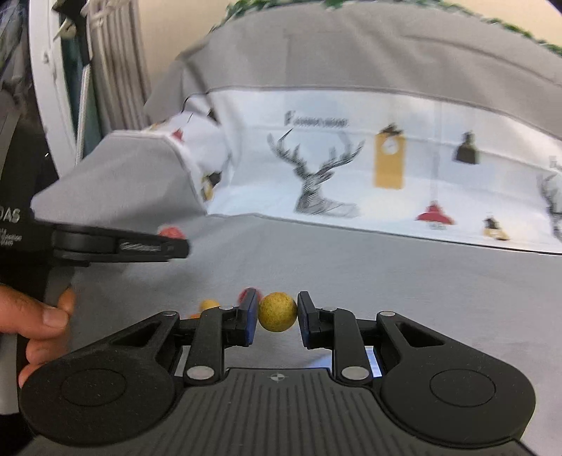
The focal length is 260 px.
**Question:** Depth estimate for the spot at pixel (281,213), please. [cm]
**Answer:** 48.7 centimetres

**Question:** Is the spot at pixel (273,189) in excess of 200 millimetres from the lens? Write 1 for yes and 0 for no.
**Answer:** 1

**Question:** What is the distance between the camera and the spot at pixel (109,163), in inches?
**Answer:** 13.0 inches

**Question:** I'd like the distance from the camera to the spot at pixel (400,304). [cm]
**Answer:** 30.0 centimetres

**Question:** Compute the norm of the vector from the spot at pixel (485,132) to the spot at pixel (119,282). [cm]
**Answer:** 70.6 centimetres

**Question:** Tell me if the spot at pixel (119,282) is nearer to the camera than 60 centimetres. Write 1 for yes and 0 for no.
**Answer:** 1

